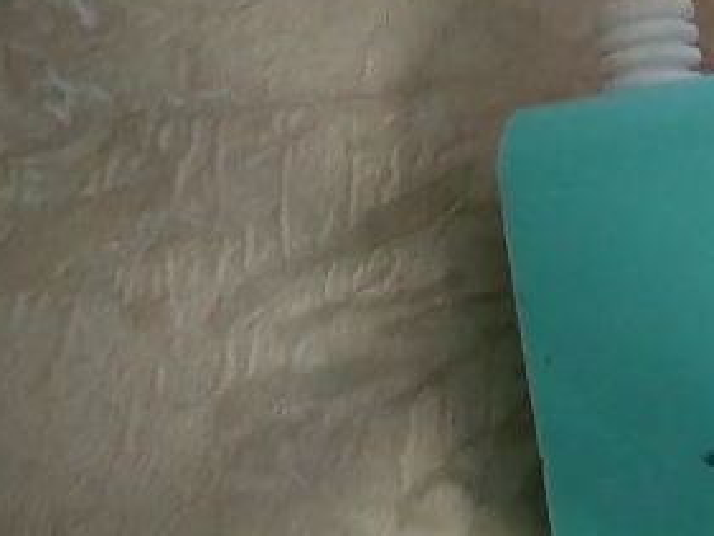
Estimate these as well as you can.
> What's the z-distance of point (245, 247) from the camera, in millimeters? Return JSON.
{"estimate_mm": 109}
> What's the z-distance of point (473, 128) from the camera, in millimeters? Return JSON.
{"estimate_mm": 128}
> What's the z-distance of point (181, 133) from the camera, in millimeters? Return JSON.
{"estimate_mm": 106}
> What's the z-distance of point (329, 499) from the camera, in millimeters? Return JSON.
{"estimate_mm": 113}
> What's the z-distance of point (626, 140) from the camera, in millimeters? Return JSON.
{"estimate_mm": 102}
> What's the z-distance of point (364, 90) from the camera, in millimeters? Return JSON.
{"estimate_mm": 119}
